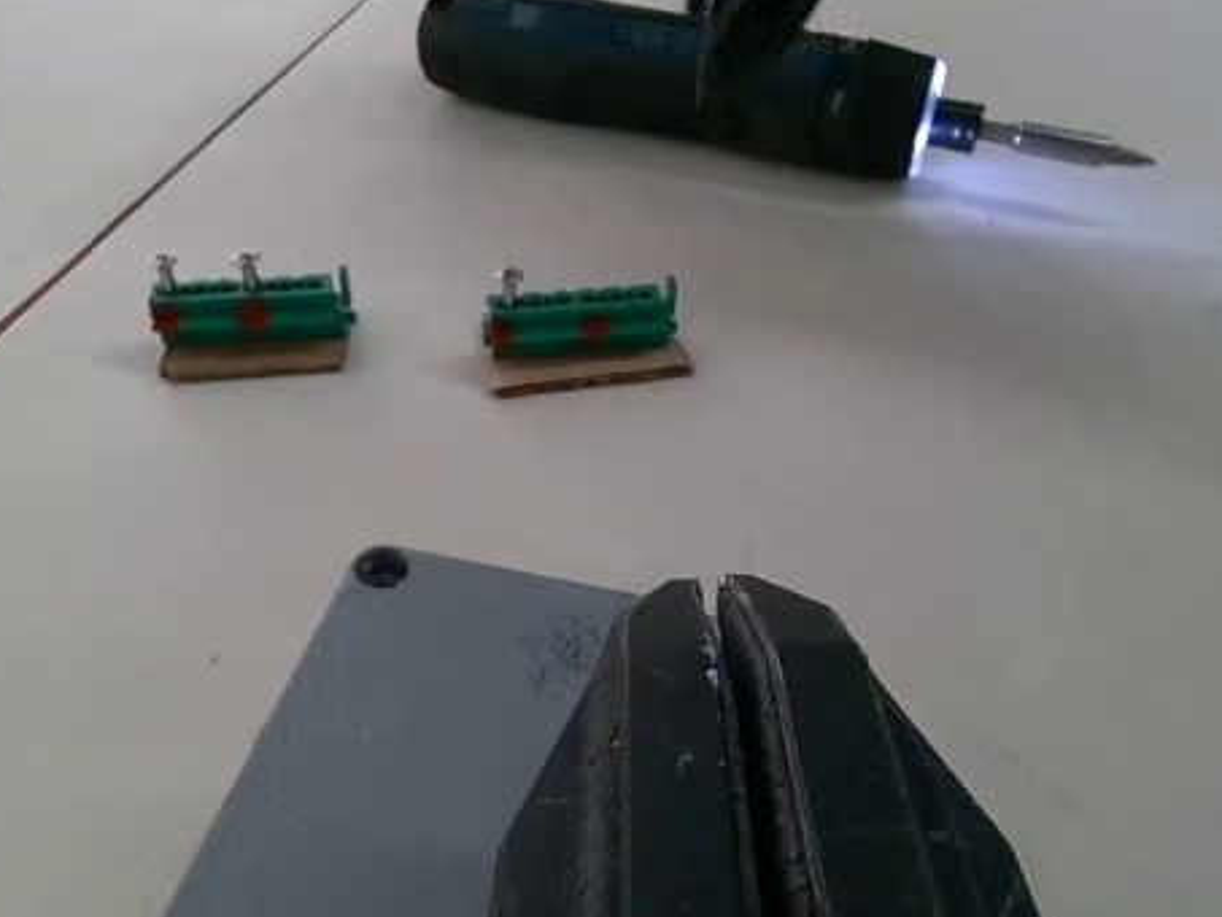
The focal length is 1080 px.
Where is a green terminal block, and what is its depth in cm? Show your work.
Location: (619, 319)
Endpoints: (486, 314), (673, 314)
Span in pixels = 673 - 486 = 187 px
Physical span ≈ 4.6 cm
Distance from the camera = focal length · physical span / span in pixels = 1080 · 4.6 / 187 = 26.6 cm
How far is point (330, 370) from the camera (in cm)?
26.6
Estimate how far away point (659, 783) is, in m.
0.07
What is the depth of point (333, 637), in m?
0.14
